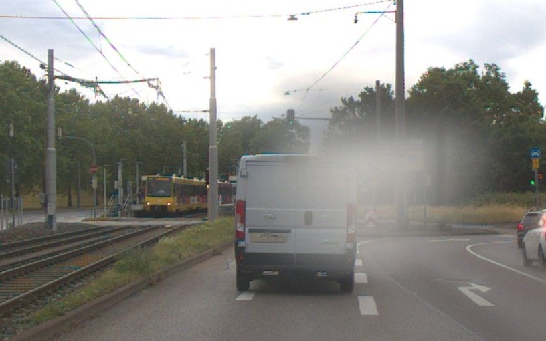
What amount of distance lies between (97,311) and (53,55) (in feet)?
142

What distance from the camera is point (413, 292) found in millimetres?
18766

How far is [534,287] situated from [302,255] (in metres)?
5.54

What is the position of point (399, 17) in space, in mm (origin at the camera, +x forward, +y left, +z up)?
(54008, -6291, 7312)

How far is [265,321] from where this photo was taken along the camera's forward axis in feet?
45.3

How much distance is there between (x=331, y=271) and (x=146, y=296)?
2957 mm

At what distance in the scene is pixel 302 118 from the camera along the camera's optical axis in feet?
211

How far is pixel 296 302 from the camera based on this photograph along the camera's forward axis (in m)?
16.5

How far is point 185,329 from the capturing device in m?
12.8

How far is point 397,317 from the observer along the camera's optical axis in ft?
47.9

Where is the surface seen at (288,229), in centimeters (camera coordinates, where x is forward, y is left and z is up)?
(1714, -25, -89)

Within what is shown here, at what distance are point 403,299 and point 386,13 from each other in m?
38.5

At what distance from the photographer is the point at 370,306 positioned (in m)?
15.9

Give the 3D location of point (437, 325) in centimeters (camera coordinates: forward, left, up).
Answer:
(1369, -210, -189)

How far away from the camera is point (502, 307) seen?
16.1 meters

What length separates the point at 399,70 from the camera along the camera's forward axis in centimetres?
5393

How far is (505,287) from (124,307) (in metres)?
8.16

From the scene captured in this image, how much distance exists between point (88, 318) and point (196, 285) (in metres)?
6.23
